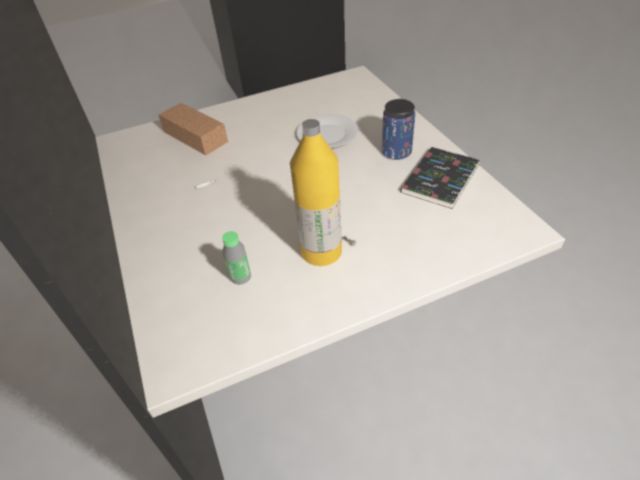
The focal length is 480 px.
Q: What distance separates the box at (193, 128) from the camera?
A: It's roughly 129.1 cm from the lens.
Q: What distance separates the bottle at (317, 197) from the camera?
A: It's roughly 86.5 cm from the lens.
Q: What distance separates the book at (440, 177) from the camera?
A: It's roughly 115.2 cm from the lens.
